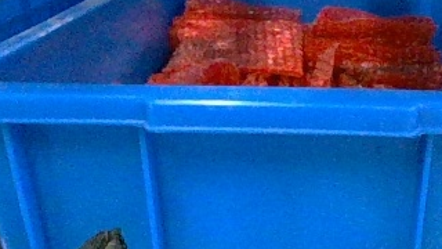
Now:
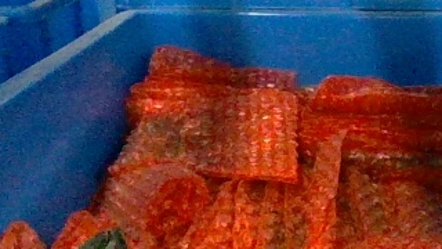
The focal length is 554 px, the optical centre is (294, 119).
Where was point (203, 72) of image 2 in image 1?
[228, 9]
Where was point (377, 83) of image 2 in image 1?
[363, 14]
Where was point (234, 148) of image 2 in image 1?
[255, 55]
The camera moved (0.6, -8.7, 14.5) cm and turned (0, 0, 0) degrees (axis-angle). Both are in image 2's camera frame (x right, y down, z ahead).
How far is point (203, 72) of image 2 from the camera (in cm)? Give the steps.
In image 1: (228, 9)
Lens distortion: small
With the camera's turn undone = (228, 9) rotated by (0, 0, 0) degrees = (228, 9)
Disparity in y = 9 - 72 = -63 px
Pixels from centre = 9 - 119 = -110 px
Depth = (focal length * move down - pixels from centre * move ahead) / disparity = (554 * (-8.7) - (-110) * 14.5) / (-63) = (-4819.8 - (-1595)) / (-63) = -3224.8 / (-63) = 51.2 cm
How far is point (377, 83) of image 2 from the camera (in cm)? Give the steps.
In image 1: (363, 14)
Lens distortion: small
With the camera's turn undone = (363, 14) rotated by (0, 0, 0) degrees = (363, 14)
Disparity in y = 14 - 83 = -69 px
Pixels from centre = 14 - 119 = -105 px
Depth = (focal length * move down - pixels from centre * move ahead) / disparity = (554 * (-8.7) - (-105) * 14.5) / (-69) = (-4819.8 - (-1522.5)) / (-69) = -3297.3 / (-69) = 47.8 cm
